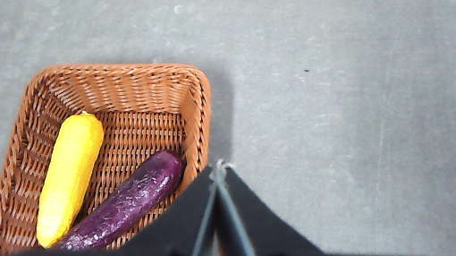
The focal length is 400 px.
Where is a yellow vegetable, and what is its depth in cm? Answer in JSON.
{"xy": [80, 137], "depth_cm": 40.0}
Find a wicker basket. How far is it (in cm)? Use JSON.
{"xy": [152, 108], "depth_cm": 45.2}
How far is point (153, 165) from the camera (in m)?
0.386
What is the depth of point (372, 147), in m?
0.440
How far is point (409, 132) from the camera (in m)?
0.445
